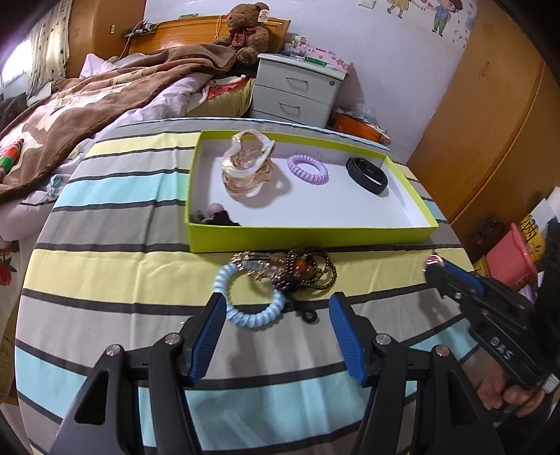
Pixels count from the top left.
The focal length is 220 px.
Input: I'm wondering how far the point at <263, 294> is from the striped cloth at <140, 273>. Give it in millimeters. Leave out the unit.
Output: 96
Input: Can you tell how far the point at <263, 294> is from the camera (millimeters)? Leave out the unit.
Output: 154
Input: how far away is the striped cloth at <140, 273> from the camera in this shot
Give it in millimeters. Leave out the unit.
Output: 138
Input: Could you estimate how far the lime-green box at <307, 238> is from the camera (millimeters)? Leave out the unit.
Output: 169
Input: Pick the farther one: the white nightstand at <297, 86> or the point at <175, 225>.
Output: white nightstand at <297, 86>
Input: Tell me the distance between the camera and the point at <257, 346>. Give it in millimeters. Leave out the unit.
Output: 130
Input: How much further away from here is the point at <456, 246> than the point at <134, 355> (millimeters)? Leave out the unit.
Output: 190
